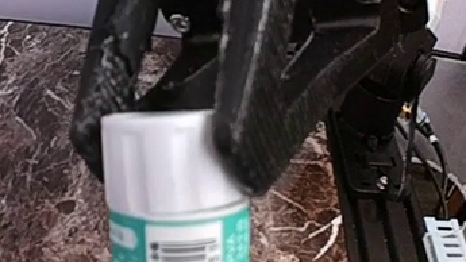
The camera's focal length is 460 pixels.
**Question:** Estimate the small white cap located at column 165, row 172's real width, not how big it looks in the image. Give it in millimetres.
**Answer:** 17 millimetres

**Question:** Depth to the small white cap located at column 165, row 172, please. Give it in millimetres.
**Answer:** 63 millimetres

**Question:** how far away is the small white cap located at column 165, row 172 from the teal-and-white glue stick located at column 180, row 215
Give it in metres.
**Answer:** 0.006 metres

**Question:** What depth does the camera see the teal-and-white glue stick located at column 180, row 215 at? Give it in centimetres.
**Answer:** 6.3 centimetres

